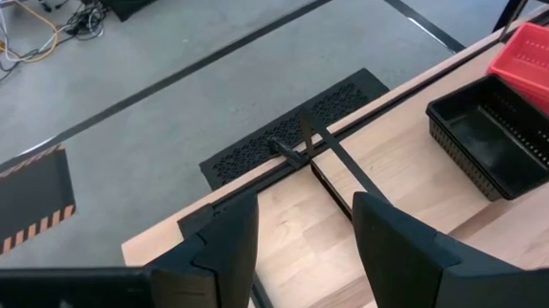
**Question:** How far from the camera would you say the spot at [432, 182] is, in m? Reply in plain English.
**Answer:** Its depth is about 0.45 m.

**Question:** Along the viewing direction, how far away is the spot at [71, 45], in m? Reply in plain English.
**Answer:** Depth: 2.31 m.

**Question:** camera to the spot at [79, 231] distance pls
In m, please. Reply in plain English.
**Answer:** Looks like 1.52 m.

**Question:** How far away from the viewer does the spot at [537, 141] sit, in m? Reply in plain English.
**Answer:** I'd say 0.42 m.

**Question:** Farther one, the spot at [540, 253] or the spot at [81, 11]? Reply in plain English.
**Answer:** The farther one is the spot at [81, 11].

**Question:** How much distance separates the camera from the spot at [128, 209], in m? Reply in plain English.
**Answer:** Close to 1.54 m.

